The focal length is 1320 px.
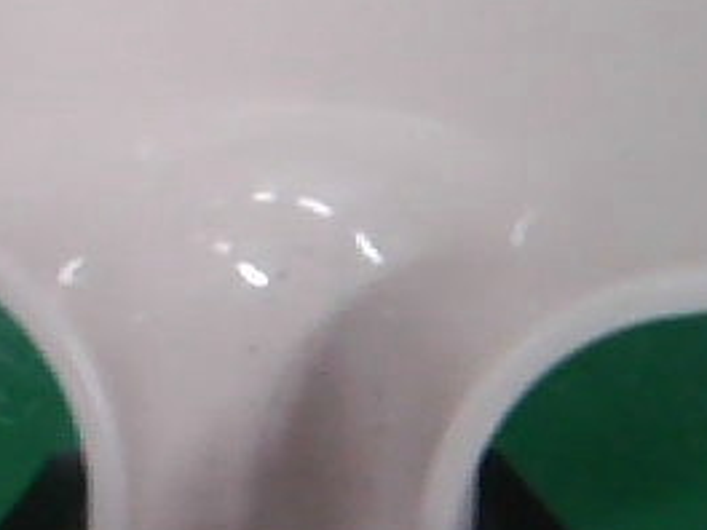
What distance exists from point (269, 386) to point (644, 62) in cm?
4.4

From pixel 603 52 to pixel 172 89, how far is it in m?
0.040

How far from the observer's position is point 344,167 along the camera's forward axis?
11.7 cm

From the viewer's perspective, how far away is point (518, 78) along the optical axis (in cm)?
12.1

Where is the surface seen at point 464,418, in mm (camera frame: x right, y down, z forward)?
(8, 12, 101)

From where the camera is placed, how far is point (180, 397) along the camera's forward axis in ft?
0.350

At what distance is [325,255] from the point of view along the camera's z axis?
0.113 metres

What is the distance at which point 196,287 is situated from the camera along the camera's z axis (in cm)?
11.2

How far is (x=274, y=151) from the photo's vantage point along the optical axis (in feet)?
0.389

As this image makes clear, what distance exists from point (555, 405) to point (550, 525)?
90mm

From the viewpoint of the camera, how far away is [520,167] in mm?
114

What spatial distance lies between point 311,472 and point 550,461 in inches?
3.77

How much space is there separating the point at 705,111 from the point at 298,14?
0.042 meters

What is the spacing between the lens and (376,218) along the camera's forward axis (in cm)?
11.4

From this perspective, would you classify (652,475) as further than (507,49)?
Yes

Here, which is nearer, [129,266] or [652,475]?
[129,266]

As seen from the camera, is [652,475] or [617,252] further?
[652,475]

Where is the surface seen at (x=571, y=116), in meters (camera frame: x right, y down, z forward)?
(0.019, -0.013, 0.117)

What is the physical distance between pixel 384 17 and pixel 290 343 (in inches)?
1.49

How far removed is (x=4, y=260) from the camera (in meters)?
0.109

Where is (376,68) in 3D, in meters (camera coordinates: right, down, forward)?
(0.002, -0.019, 0.124)
